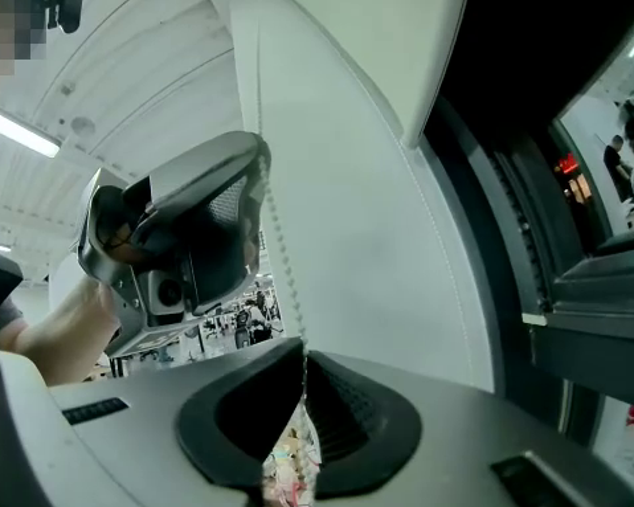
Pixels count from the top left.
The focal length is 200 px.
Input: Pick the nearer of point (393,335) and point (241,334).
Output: Point (393,335).
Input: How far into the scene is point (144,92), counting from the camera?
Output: Approximately 36.6 in.
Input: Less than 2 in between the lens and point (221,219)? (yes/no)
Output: No.
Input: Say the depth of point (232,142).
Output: Approximately 4.1 in.
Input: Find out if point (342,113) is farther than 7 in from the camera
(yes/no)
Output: Yes.
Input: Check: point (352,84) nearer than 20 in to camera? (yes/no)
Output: Yes.
